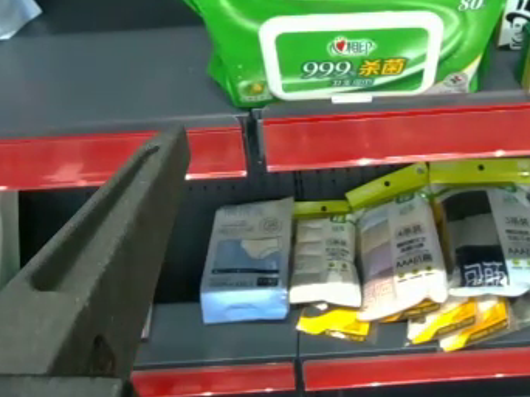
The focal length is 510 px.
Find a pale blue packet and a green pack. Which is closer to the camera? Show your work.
Pale blue packet: at (245, 272), depth ≈ 72.2 cm
Green pack: at (352, 20), depth ≈ 31.2 cm
Comparison: 31.2 < 72.2
Closer to the camera: green pack
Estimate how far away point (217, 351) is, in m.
0.69
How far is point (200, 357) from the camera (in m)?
0.69
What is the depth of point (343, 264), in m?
0.73
